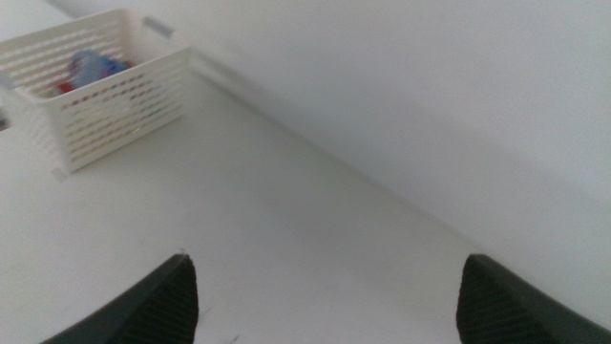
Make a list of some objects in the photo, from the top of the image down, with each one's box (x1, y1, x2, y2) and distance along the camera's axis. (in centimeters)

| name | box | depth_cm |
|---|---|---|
| white plastic basket | [0, 10, 189, 172] | 62.3 |
| blue cloth item | [69, 50, 127, 89] | 70.7 |

